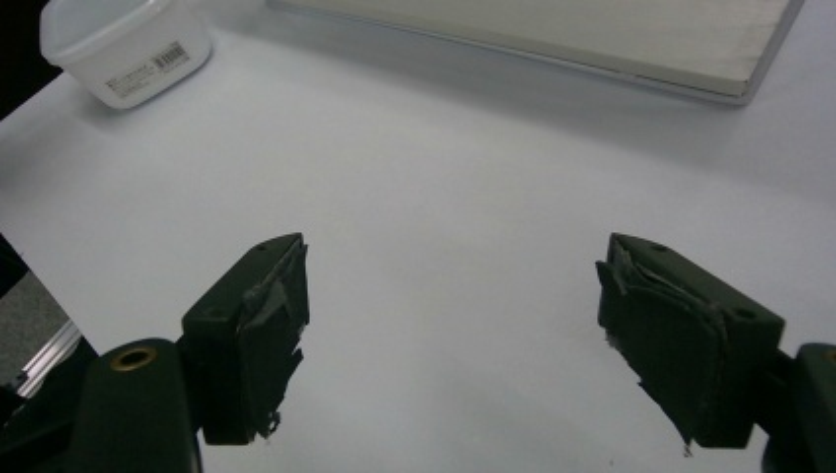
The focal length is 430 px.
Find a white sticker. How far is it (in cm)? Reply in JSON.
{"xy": [142, 73], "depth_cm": 34.9}
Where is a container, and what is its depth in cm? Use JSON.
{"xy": [129, 44], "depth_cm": 33.1}
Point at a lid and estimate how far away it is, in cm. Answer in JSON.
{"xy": [81, 24], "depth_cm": 33.6}
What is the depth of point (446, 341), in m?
0.198
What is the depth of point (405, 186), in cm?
25.1
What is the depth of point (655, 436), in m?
0.159
